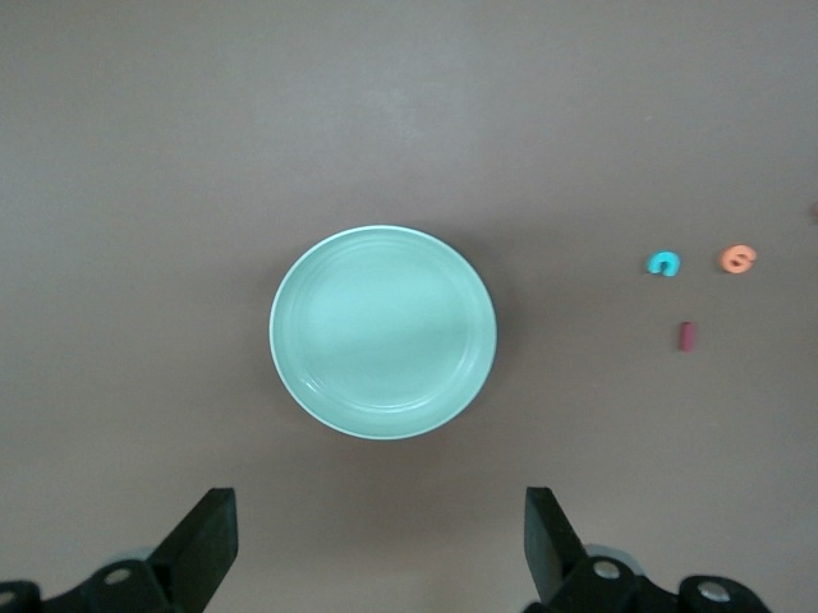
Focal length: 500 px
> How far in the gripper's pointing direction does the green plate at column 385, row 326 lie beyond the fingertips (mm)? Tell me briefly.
291 millimetres from the fingertips.
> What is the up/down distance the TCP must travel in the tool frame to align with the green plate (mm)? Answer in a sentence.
The green plate is 24 millimetres up.
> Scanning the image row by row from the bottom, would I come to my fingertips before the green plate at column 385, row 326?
Yes.
